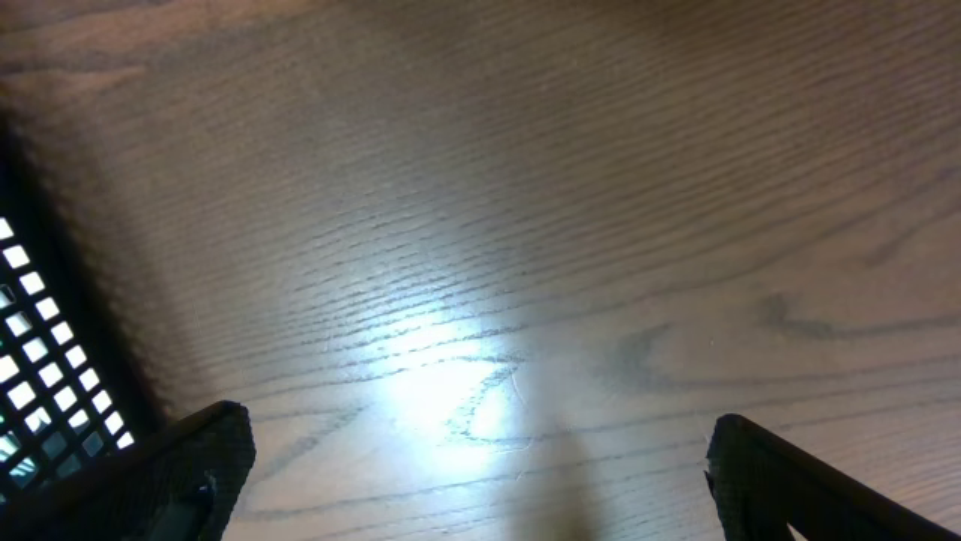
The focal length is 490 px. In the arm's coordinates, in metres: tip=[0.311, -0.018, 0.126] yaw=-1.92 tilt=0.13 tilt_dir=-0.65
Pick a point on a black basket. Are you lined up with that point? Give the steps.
Black basket: at (78, 412)
Going straight down, the gripper lands at: (465, 253)
Gap right in the image ≈ -0.171 m
Gap up in the image ≈ -0.063 m
Image right, in the arm's axes = (cos(yaw), sin(yaw)) = (cos(-1.92), sin(-1.92)) = (-0.342, -0.940)
Image up, in the arm's axes = (-sin(yaw), cos(yaw)) = (0.940, -0.342)
Move = gap right × image right + gap up × image up = -0.171 × (-0.342, -0.940) + (-0.063) × (0.940, -0.342) = (-0.001, 0.182) m
Goal = tip + move = (0.311, -0.018) + (-0.001, 0.182) = (0.310, 0.164) m
Length of the move = √((-0.001)² + 0.182²) = 0.182 m
Lined up (within 0.02 m)? 0.182 ≥ 0.02, so no
